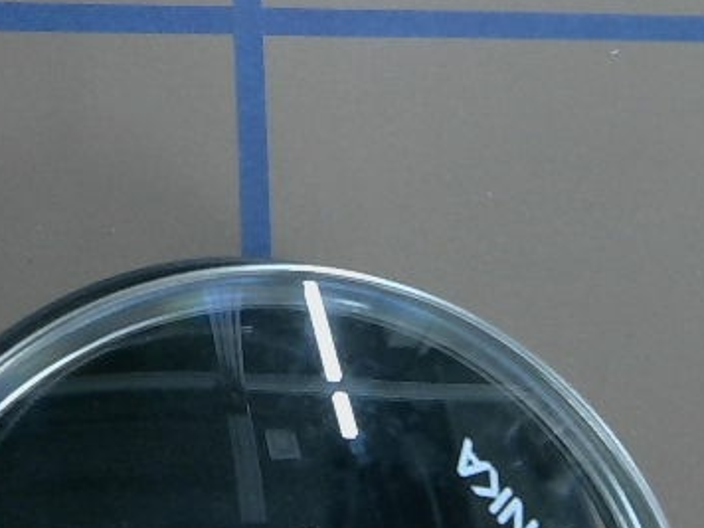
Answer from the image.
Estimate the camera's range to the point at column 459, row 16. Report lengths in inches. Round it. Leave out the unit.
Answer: 13
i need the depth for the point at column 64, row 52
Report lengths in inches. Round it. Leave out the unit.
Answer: 11
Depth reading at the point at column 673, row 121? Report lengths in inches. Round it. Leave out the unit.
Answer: 13
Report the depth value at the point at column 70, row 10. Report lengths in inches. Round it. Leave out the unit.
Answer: 12
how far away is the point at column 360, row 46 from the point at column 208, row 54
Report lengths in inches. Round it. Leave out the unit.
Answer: 2
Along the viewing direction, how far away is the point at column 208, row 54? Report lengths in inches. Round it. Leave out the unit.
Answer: 12
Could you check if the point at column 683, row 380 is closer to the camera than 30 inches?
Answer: Yes.
